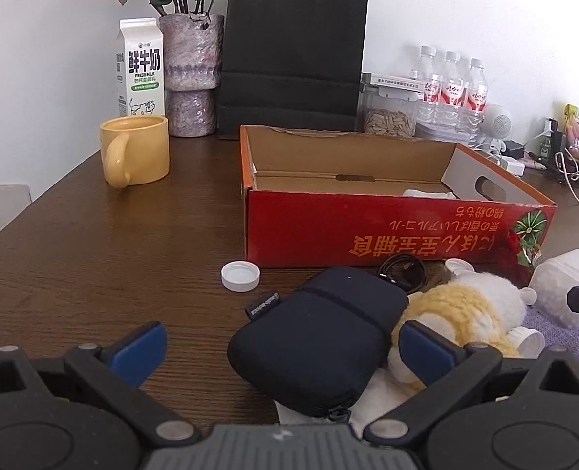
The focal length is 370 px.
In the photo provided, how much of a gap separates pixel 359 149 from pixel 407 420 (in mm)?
464

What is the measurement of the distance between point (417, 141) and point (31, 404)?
0.530m

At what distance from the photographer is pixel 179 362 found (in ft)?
0.688

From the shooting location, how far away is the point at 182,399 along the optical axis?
18.6 cm

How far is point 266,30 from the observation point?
1.889ft

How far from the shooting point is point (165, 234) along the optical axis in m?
0.341

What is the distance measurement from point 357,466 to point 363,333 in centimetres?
14.4

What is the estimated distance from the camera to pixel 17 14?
1.887 feet

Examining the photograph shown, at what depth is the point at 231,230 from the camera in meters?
0.358

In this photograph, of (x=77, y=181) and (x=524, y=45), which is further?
(x=524, y=45)

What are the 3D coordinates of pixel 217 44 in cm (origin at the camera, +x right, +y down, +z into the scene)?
(-13.0, -34.8, 59.1)

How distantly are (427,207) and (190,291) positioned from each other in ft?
0.666

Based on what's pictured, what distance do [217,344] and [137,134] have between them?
30.3 cm

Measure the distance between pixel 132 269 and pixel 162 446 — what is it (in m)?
0.259

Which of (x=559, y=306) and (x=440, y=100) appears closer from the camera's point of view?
(x=559, y=306)

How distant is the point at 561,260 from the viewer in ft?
0.797

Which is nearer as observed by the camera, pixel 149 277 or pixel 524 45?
pixel 149 277

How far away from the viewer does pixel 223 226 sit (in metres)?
0.365

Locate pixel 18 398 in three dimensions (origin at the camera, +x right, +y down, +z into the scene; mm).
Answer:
(-58, 35, 56)

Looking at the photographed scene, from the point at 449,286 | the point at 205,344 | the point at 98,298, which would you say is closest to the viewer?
the point at 449,286

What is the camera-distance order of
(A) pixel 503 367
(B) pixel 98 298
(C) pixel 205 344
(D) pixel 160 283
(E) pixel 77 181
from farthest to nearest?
(E) pixel 77 181 > (D) pixel 160 283 > (B) pixel 98 298 > (C) pixel 205 344 > (A) pixel 503 367

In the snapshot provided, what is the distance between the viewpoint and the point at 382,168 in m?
0.513

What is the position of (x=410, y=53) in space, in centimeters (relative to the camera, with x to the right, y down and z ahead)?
(26.4, -39.3, 69.1)
